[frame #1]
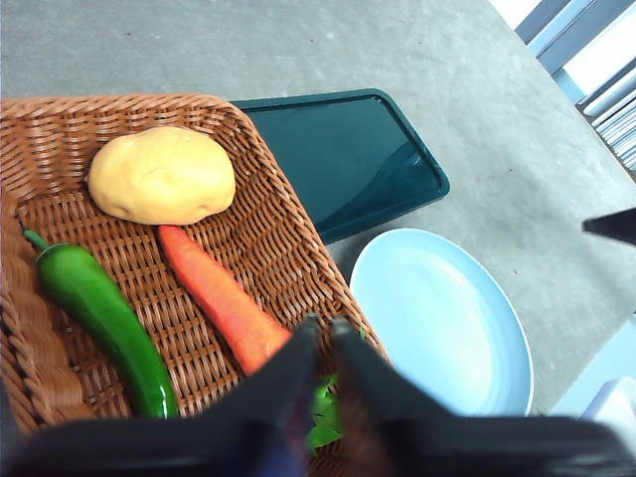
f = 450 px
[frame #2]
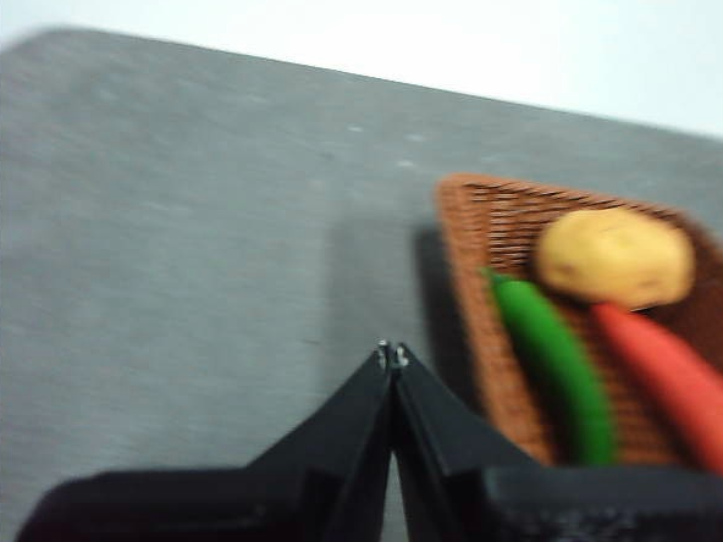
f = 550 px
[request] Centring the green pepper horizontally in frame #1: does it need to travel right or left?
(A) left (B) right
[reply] B
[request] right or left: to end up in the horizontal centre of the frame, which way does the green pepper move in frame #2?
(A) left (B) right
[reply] A
